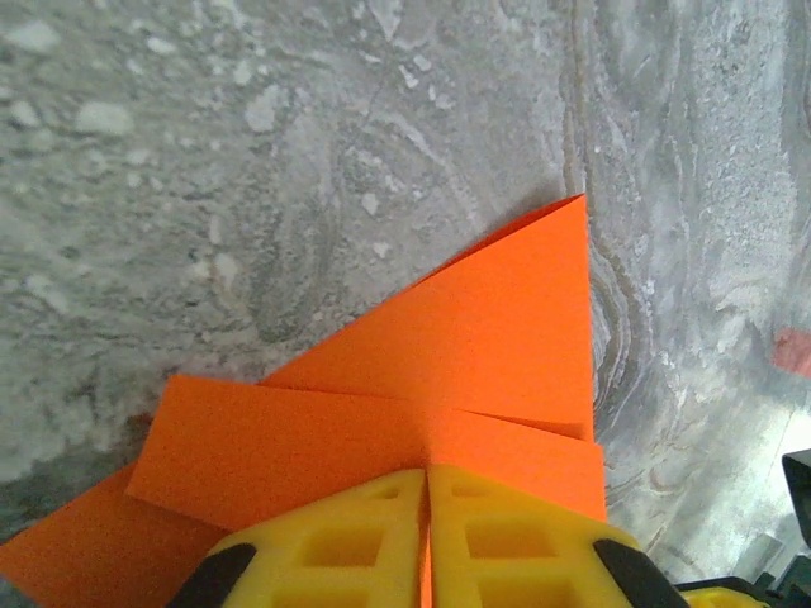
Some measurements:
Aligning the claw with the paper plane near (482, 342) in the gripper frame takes 0.4 inches to the right and 1.1 inches up.
